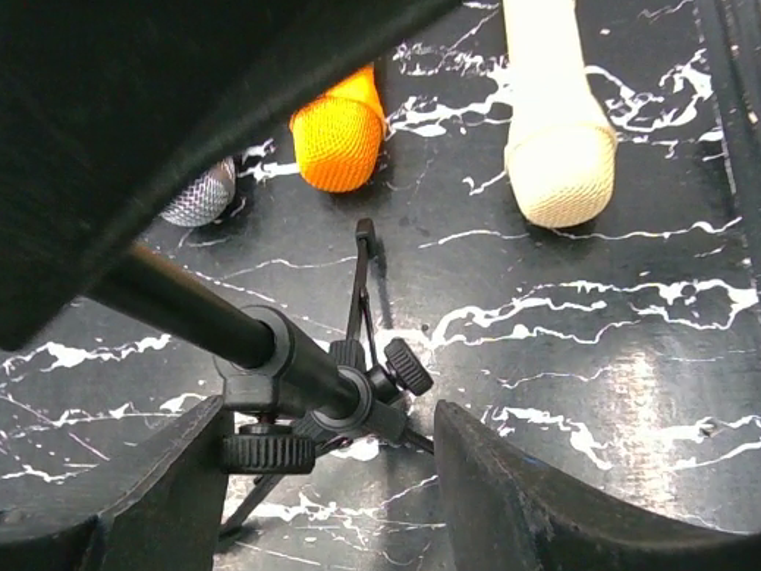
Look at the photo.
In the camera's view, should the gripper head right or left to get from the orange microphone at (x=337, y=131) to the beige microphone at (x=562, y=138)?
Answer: right
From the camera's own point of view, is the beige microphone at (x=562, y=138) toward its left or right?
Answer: right
